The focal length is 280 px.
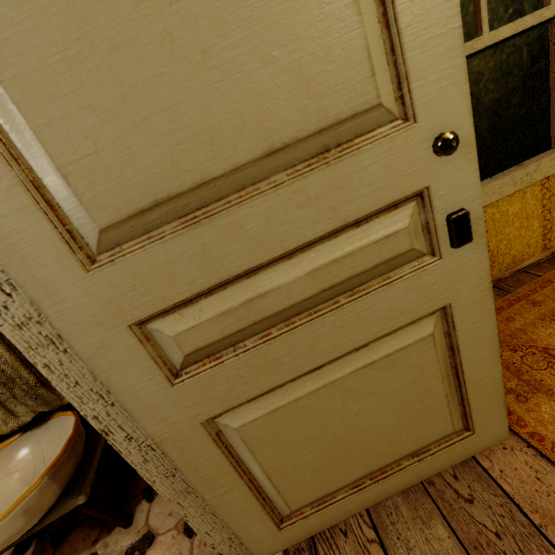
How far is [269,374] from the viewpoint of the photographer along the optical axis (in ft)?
2.64

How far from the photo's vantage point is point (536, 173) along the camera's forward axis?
67.2 inches

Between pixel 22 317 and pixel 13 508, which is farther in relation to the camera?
pixel 13 508

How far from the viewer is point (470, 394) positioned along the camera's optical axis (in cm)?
99

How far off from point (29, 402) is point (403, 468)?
6.05ft

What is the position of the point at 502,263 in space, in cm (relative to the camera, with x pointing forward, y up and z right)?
(191, 10, 155)

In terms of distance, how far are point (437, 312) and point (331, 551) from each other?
991mm

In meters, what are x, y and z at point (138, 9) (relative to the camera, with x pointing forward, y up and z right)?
(0.50, 0.48, -0.25)

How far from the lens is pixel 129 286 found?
65 cm

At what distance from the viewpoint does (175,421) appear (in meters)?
0.80

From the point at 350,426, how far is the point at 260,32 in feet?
3.57

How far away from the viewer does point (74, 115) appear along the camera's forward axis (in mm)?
528

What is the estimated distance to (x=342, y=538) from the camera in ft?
3.52

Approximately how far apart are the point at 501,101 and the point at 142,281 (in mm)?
2179

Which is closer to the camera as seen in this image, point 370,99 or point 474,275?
point 370,99

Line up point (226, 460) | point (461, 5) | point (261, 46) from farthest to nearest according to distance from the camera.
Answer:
point (461, 5)
point (226, 460)
point (261, 46)

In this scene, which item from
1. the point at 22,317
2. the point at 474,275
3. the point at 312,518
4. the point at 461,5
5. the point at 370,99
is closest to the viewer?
the point at 370,99

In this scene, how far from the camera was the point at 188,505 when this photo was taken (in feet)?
3.15

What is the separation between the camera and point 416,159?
677 mm

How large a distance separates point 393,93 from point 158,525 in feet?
6.67

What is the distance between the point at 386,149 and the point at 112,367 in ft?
2.83

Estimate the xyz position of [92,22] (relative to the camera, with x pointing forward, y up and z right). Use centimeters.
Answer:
(49, 45, -33)
